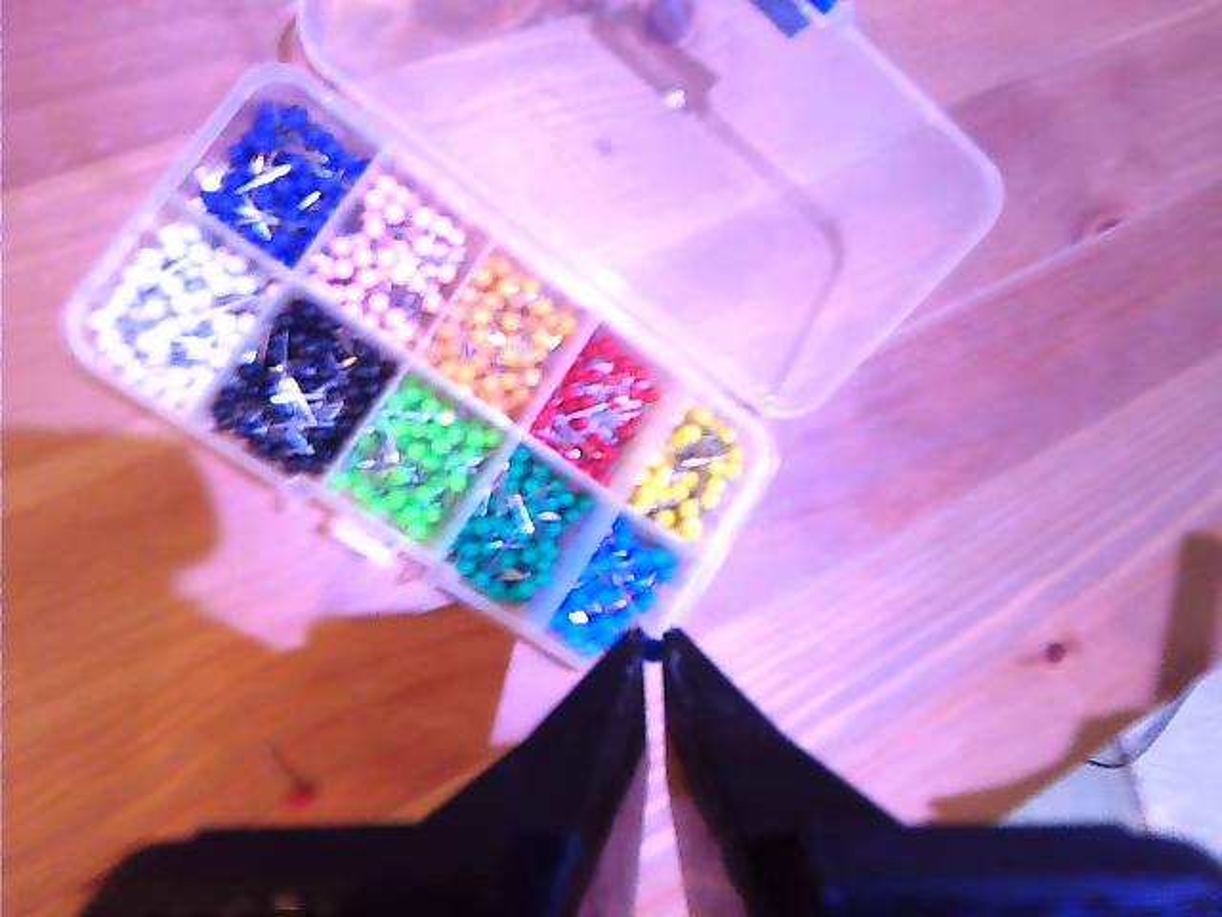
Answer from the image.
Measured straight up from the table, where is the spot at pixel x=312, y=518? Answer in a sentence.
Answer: Relative to the table, the height of the spot at pixel x=312, y=518 is 0.0 cm.
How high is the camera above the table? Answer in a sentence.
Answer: The lens's height over the table is 18.4 cm.
